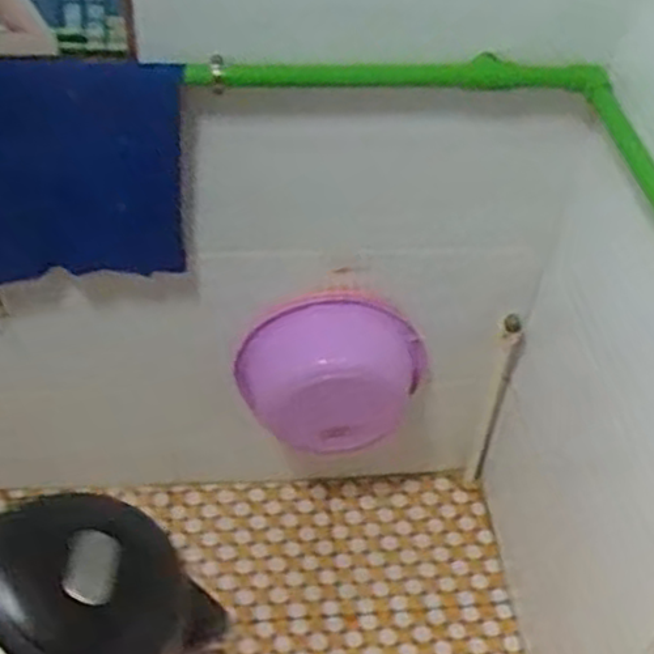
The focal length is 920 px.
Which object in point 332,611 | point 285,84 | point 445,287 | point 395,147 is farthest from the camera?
point 332,611

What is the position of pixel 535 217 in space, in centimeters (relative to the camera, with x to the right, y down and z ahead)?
(31.4, -16.4, 140.2)

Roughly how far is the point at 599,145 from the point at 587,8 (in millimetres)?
190

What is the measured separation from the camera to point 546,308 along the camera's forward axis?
153.6 cm

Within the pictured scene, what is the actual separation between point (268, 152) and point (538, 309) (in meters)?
0.559

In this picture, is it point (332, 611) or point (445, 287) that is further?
point (332, 611)

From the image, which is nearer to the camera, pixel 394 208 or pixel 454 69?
pixel 454 69

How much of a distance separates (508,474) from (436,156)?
68.4cm

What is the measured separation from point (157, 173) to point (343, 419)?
18.65 inches

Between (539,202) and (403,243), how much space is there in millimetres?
210

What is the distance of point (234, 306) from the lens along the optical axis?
4.561 feet

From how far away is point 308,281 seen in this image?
139.7 centimetres

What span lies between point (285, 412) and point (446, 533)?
0.460m

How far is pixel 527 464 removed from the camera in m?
1.683

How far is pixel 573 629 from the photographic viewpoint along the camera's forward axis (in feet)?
5.005

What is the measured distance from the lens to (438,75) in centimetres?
115.3

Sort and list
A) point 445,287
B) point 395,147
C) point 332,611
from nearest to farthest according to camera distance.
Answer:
point 395,147, point 445,287, point 332,611

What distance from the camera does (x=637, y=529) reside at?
1551 mm

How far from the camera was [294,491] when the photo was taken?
5.739 ft

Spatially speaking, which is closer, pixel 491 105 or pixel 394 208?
pixel 491 105

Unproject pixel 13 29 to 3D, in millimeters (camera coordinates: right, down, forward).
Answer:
(-375, -356, 1103)

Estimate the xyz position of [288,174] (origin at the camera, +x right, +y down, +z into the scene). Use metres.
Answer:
(-0.054, -0.210, 1.278)

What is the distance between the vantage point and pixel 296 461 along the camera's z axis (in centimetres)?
177.0
